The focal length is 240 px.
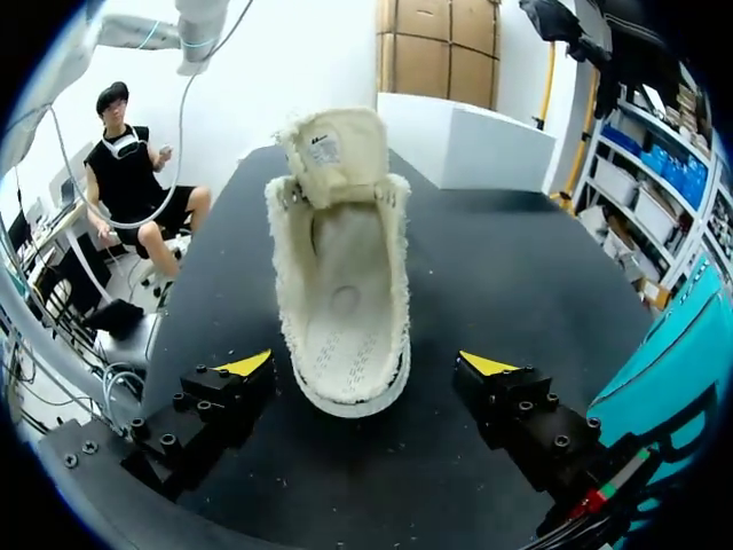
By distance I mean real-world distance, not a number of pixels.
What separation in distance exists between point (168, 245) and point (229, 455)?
1.937 meters

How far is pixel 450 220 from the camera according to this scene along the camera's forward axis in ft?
1.008

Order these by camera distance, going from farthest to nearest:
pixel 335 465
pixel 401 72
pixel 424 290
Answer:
pixel 401 72, pixel 424 290, pixel 335 465

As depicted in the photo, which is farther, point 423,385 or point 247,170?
point 247,170

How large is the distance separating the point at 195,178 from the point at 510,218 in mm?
1730

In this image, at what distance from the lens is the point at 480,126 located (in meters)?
0.306

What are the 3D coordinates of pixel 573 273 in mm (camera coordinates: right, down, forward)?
(277, 1, 241)

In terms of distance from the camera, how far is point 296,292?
150 millimetres

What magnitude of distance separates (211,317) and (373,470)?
18.1 centimetres

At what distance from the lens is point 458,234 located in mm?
283

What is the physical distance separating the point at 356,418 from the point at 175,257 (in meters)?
1.875

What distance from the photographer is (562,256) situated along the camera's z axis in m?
0.266

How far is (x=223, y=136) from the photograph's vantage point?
3.656 feet

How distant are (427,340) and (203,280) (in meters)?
0.229

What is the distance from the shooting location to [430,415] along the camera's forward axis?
0.450 feet

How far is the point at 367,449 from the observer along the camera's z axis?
121 millimetres

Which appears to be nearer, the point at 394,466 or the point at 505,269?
the point at 394,466

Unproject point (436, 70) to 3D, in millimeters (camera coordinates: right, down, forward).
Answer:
(396, -1163, 993)

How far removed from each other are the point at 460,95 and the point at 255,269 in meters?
1.540

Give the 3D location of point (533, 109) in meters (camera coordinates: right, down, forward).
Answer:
(1.279, -1.263, 1.226)

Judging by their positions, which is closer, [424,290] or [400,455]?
[400,455]

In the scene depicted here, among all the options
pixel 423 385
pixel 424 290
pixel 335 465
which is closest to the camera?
pixel 335 465

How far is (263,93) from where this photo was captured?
3.301ft
